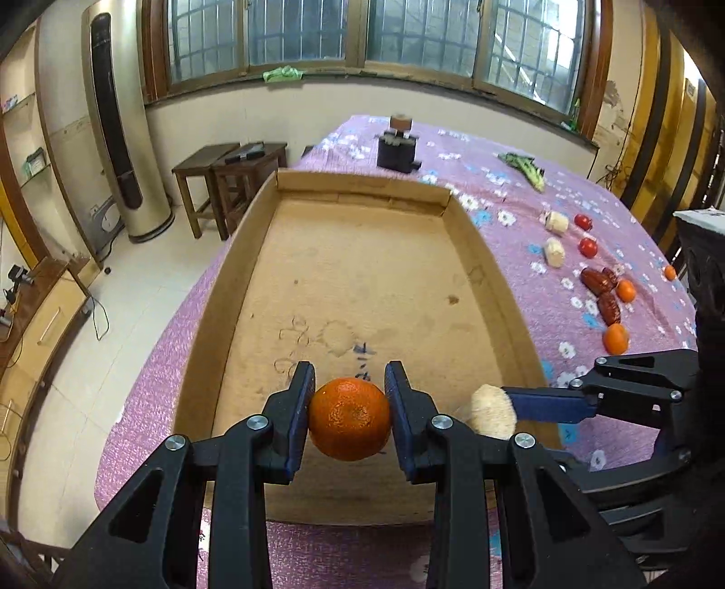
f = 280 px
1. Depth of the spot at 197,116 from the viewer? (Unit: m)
1.239 m
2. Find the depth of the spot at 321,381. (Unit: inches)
6.4 in
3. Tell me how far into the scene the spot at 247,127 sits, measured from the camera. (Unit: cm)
129.1 cm
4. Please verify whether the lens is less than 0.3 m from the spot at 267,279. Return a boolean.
true
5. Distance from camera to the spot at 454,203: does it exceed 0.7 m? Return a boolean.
false
